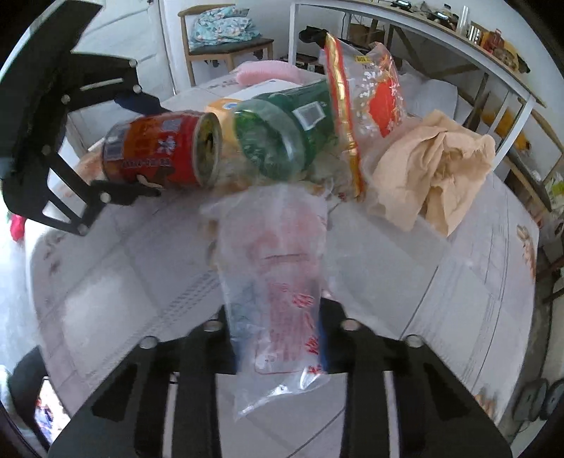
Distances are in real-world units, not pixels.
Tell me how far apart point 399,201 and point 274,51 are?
176.4cm

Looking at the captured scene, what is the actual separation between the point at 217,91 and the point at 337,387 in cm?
40.6

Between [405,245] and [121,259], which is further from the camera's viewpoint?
[405,245]

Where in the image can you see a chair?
(229, 48)

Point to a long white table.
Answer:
(426,28)

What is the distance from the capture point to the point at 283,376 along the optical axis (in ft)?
0.229

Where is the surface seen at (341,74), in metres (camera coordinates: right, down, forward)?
(0.042, -0.108, 0.111)

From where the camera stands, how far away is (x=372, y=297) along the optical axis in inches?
5.24

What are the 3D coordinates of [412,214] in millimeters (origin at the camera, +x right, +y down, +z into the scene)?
(99, -15, 138)

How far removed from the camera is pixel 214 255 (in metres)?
0.136

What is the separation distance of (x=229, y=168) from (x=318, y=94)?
0.101 metres

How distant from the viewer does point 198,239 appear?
0.472 feet

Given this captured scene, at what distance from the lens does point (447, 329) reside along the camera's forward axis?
120 millimetres

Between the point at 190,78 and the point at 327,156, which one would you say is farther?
the point at 190,78

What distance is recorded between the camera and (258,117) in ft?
0.435

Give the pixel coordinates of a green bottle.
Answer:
[282, 134]

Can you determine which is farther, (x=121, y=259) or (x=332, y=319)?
(x=121, y=259)

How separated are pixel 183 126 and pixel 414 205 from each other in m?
0.175

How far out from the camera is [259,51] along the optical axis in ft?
3.102

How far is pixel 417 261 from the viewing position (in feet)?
0.490

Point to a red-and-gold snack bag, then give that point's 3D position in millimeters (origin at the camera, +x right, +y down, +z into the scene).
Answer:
[370, 92], at (70, -110, 128)
